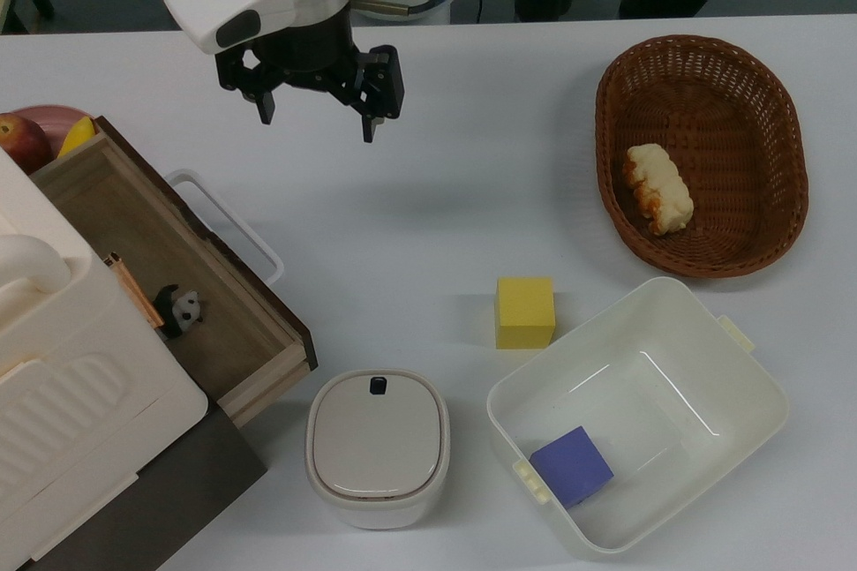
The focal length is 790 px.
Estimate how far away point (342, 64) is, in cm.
60.8
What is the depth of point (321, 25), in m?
0.548
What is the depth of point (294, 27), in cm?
54.6
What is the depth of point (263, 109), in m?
0.682
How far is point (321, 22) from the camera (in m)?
0.549
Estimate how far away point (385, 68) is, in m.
0.607
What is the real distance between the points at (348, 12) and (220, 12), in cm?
10.5
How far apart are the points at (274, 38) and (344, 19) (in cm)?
5.2
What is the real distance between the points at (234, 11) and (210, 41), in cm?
2.5
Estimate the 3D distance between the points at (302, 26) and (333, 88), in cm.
8.4
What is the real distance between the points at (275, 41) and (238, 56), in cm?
7.8
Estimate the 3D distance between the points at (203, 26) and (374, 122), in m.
0.202
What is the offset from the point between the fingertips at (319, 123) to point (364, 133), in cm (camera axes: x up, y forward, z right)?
-1.3, -1.5, 4.3
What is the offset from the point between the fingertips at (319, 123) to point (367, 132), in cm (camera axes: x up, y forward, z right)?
-1.3, -1.8, 4.6
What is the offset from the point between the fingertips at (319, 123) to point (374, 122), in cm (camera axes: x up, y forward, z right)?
-0.6, -2.7, 5.3
